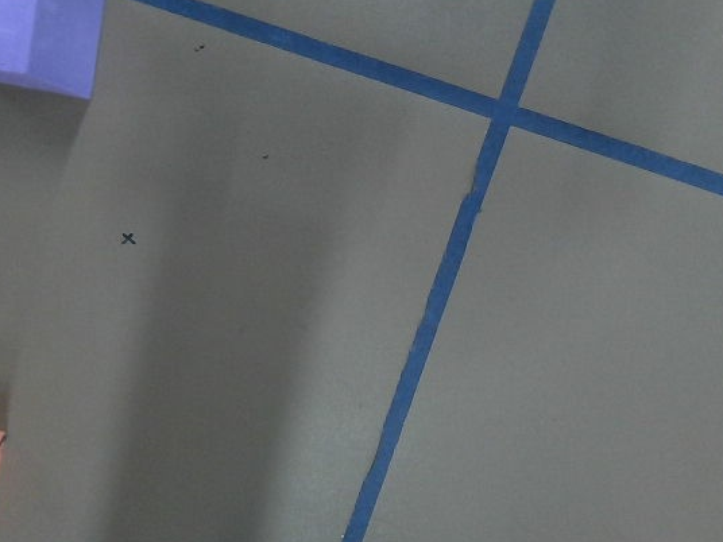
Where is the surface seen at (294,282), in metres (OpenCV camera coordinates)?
(-0.036, 0.006, 0.331)

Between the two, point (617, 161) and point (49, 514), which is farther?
point (49, 514)

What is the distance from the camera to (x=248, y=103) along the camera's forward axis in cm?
32.2

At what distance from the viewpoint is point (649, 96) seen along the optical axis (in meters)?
0.32

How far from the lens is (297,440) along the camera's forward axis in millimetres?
339

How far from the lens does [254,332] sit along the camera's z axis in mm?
334

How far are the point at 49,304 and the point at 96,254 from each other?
0.126 feet

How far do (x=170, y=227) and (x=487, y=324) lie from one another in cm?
17.6

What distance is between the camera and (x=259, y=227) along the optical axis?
1.078 ft

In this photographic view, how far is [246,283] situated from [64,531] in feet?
0.57

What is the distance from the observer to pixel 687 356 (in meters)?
0.33

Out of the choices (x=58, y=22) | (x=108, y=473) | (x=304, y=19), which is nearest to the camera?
(x=58, y=22)

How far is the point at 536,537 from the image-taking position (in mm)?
342

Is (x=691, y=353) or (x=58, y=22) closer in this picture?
(x=58, y=22)

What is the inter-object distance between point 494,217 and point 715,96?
127mm

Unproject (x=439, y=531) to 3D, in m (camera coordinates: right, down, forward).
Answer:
(0.042, 0.143, 0.343)

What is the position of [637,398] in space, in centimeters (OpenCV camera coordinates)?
(14.7, 6.8, 33.3)

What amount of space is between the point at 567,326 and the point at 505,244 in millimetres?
55

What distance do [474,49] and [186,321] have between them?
0.21m

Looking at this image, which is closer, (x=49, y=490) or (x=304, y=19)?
(x=304, y=19)

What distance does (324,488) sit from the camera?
13.45 inches

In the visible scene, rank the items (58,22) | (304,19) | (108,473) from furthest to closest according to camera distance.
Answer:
(108,473), (304,19), (58,22)

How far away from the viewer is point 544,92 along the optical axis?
0.32 metres
